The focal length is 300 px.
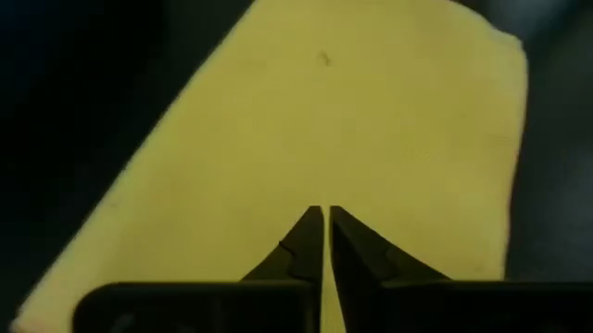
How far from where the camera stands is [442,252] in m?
0.160

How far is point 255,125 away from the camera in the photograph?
6.97 inches

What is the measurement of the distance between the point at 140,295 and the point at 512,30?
1.026ft

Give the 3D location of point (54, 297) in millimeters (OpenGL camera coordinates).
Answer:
(-108, -56, -130)

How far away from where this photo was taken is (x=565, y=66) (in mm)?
234

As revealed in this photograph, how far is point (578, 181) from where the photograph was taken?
0.188 m

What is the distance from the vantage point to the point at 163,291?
0.116 feet

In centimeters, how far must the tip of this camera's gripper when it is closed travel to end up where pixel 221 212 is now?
6.6

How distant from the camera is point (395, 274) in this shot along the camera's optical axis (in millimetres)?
60

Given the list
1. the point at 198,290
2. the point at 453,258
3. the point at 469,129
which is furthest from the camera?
the point at 469,129

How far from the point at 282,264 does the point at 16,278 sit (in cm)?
14.4

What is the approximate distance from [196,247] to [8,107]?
0.139 m

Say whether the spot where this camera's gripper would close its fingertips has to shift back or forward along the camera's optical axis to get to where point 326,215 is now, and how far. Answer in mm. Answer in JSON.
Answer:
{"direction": "forward", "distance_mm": 46}

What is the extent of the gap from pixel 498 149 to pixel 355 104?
3.83 inches

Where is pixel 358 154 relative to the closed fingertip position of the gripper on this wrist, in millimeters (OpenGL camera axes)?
(25, 28, -67)

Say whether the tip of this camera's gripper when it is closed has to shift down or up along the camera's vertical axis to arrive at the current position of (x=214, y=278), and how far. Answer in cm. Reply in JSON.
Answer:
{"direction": "down", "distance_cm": 3.2}

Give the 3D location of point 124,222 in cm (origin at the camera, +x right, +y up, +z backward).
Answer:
(-8.6, -2.6, -14.7)

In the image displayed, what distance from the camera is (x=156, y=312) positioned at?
0.119 feet

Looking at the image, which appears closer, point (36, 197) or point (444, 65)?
point (36, 197)

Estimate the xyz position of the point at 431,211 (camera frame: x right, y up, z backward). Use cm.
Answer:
(7.5, -2.4, -16.8)

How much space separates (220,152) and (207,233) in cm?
4.6

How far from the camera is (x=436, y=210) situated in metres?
0.169

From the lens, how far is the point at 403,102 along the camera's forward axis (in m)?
0.197

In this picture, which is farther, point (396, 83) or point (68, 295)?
point (396, 83)

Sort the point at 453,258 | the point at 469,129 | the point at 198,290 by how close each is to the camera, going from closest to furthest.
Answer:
the point at 198,290
the point at 453,258
the point at 469,129

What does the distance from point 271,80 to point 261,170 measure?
6.4 centimetres
